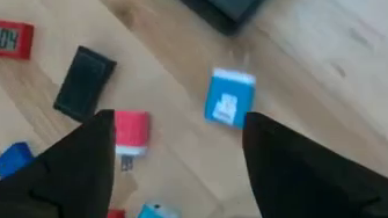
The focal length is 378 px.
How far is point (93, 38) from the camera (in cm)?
35.0
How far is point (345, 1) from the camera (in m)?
0.281
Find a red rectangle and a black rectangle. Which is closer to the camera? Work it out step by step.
Red rectangle: pixel (1, 38), depth ≈ 36.9 cm
Black rectangle: pixel (84, 81), depth ≈ 33.2 cm
Comparison: 33.2 < 36.9
Answer: black rectangle
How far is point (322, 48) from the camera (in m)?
0.284
